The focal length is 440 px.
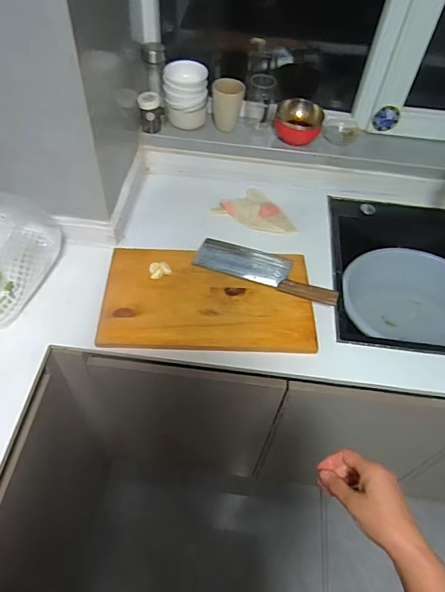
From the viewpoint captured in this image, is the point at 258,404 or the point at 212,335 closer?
the point at 212,335

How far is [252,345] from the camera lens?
82.9 centimetres

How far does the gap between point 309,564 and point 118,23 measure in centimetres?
149.2

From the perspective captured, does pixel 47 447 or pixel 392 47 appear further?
pixel 47 447

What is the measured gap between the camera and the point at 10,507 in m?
1.22

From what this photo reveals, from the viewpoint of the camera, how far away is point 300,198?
1.12 m

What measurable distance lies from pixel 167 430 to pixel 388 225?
95.6 centimetres

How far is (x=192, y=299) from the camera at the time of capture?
0.87 metres

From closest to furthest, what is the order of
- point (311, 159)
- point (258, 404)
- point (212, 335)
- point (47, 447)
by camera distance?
point (212, 335) → point (311, 159) → point (47, 447) → point (258, 404)

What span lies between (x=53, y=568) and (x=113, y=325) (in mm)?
901

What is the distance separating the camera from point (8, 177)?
0.84 m

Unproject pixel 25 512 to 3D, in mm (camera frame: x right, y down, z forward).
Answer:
(-568, 625, 1249)

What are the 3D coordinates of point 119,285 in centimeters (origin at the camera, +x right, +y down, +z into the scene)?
(-20.5, -2.2, 86.6)

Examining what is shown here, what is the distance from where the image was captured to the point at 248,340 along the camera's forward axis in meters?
0.83

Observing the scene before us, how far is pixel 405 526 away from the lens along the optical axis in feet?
1.46

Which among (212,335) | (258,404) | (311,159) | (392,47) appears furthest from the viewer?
(258,404)

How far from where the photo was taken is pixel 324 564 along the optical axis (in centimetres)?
125.8

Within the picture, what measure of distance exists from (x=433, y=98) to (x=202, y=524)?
1.44 metres

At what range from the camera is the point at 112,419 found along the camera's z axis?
1422mm

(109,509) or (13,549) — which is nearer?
(13,549)

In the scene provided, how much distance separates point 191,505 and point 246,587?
0.29m

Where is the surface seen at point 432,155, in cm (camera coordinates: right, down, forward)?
(51.9, -34.7, 107.9)

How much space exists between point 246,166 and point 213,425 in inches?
33.68
